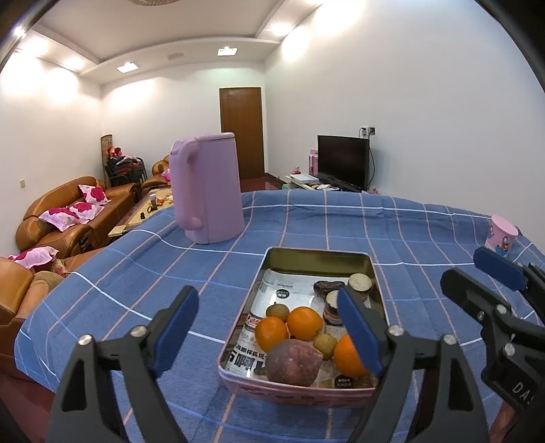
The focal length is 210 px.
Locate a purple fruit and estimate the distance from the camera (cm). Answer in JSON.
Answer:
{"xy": [292, 362], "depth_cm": 13.9}

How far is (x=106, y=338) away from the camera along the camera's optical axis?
0.585 ft

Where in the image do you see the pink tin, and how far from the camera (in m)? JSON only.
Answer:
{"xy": [296, 392], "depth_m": 0.120}

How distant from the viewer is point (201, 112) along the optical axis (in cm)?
353.4

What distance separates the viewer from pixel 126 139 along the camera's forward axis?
3218mm

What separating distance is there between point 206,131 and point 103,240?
2.999m

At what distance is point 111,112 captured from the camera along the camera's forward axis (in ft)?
9.357

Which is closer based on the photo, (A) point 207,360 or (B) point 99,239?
(A) point 207,360

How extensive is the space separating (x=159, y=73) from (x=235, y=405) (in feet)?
15.981

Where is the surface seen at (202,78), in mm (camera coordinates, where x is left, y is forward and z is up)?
(1302, 3234, 3130)

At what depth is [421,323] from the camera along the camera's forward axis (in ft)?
0.636

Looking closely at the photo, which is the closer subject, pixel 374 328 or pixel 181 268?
pixel 374 328

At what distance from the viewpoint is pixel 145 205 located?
1785 millimetres

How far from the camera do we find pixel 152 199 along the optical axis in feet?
5.546

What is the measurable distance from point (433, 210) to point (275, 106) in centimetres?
377.9

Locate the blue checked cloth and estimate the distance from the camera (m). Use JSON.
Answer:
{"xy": [136, 273], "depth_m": 0.302}

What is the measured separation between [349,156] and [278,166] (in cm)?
234.0

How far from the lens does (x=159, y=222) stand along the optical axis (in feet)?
1.468

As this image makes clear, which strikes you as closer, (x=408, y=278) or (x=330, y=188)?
(x=408, y=278)

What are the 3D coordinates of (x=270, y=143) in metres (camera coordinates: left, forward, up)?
(-0.077, 4.041, 1.858)
